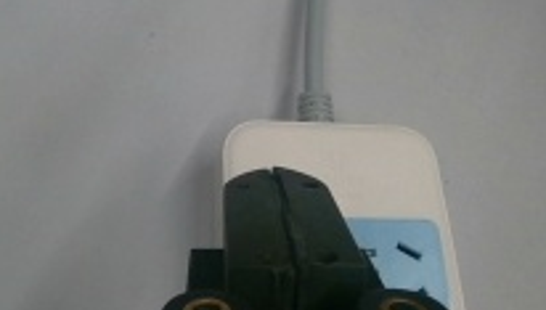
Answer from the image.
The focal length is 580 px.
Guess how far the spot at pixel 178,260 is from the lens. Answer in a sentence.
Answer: The spot at pixel 178,260 has a depth from the camera of 19 centimetres.
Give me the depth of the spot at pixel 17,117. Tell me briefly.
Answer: The depth of the spot at pixel 17,117 is 20 centimetres.
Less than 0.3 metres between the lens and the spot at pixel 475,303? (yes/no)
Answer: yes
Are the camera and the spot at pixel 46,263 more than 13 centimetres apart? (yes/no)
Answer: yes
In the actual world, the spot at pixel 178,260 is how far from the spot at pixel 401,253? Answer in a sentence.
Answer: The distance of the spot at pixel 178,260 from the spot at pixel 401,253 is about 7 centimetres.
